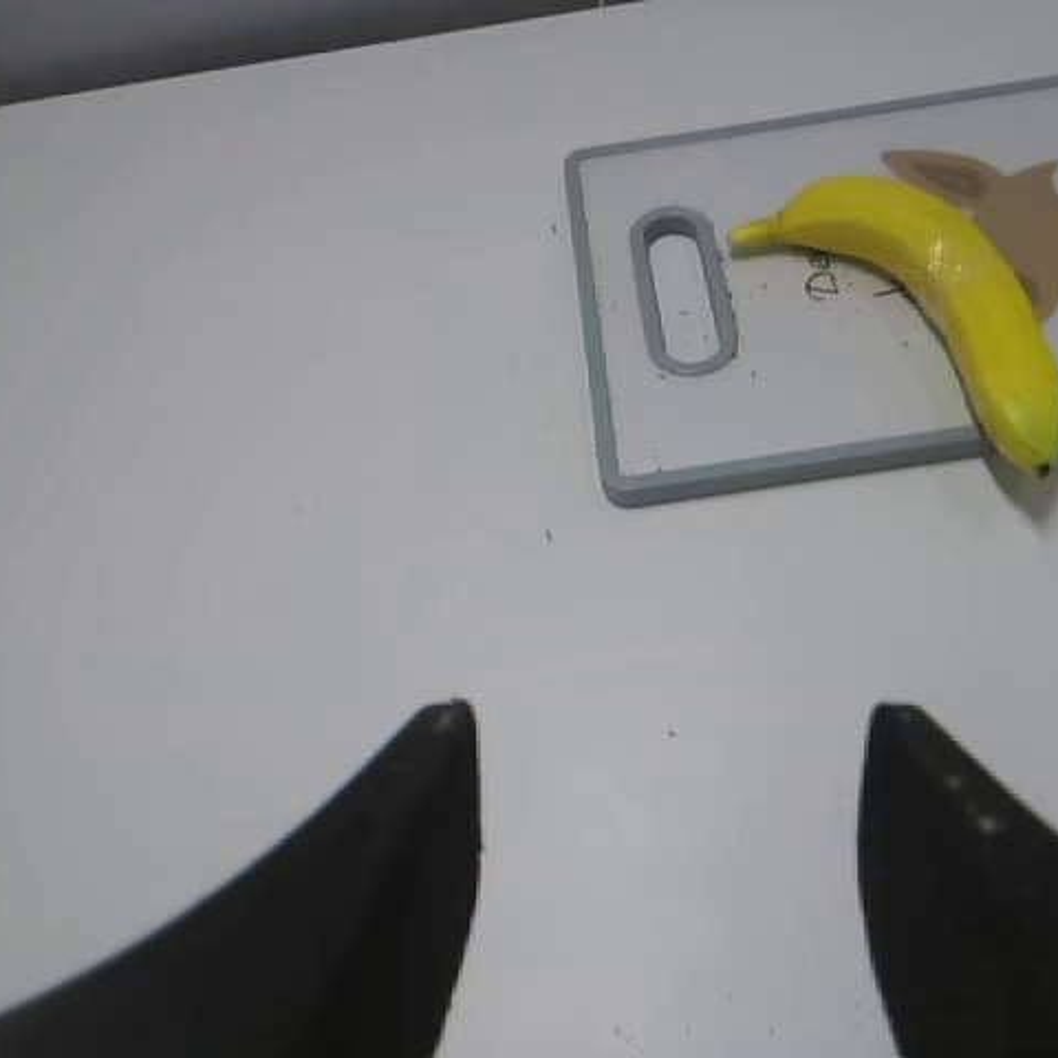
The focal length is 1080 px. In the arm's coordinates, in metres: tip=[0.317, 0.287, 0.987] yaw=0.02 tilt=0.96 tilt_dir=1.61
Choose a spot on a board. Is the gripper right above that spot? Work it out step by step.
Board: at (821, 463)
Spot straight below the gripper: below the picture
Error right in the picture: about 0.056 m
Error up in the picture: about 0.216 m
Picture right, in the arm's axes = (cos(yaw), sin(yaw)) = (cos(0.02), sin(0.02)) = (1.000, 0.020)
Picture up, in the arm's axes = (-sin(yaw), cos(yaw)) = (-0.020, 1.000)
Move = error right * picture right + error up * picture up = 0.056 * (1.000, 0.020) + 0.216 * (-0.020, 1.000) = (0.052, 0.217) m
Target = tip + move = (0.317, 0.287) + (0.052, 0.217) = (0.369, 0.504) m
Length of the move = sqrt(0.052^2 + 0.217^2) = 0.223 m
Lined up (within 0.02 m)? 0.223 >= 0.02, so no
